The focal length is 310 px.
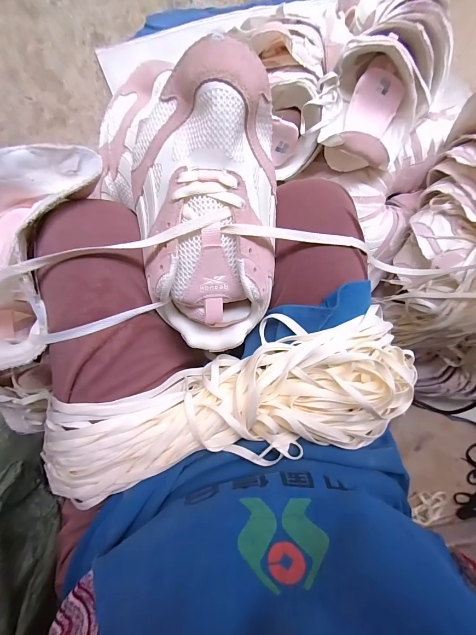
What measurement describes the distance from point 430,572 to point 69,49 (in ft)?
3.382

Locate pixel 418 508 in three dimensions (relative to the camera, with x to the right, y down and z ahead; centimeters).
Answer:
(47.3, 50.0, 80.1)

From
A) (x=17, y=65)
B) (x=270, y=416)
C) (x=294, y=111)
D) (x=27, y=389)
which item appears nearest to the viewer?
(x=270, y=416)

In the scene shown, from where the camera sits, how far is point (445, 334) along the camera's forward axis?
0.538 m

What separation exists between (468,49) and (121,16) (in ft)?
3.052

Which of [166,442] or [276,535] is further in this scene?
[166,442]

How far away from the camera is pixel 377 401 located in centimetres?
28.9

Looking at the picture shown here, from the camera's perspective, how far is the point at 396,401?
306 mm

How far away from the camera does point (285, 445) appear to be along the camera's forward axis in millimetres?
300

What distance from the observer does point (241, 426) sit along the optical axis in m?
0.292

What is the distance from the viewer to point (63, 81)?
2.221ft

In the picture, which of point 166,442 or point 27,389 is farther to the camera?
point 27,389

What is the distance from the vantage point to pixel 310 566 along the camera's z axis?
0.679ft

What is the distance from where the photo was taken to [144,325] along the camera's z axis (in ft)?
0.905

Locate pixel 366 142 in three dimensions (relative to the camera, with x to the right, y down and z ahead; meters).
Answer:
(0.225, -0.306, 0.537)

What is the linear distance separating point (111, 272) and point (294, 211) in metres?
0.174

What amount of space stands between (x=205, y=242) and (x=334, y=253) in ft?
0.405

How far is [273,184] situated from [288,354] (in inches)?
6.11

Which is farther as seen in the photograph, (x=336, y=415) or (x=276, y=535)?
(x=336, y=415)

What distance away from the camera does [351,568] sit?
0.201 meters

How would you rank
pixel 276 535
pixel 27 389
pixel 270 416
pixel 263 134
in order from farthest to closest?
pixel 27 389 > pixel 270 416 > pixel 263 134 > pixel 276 535

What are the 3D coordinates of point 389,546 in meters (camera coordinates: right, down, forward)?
(0.104, 0.156, 0.210)

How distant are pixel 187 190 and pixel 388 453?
351mm
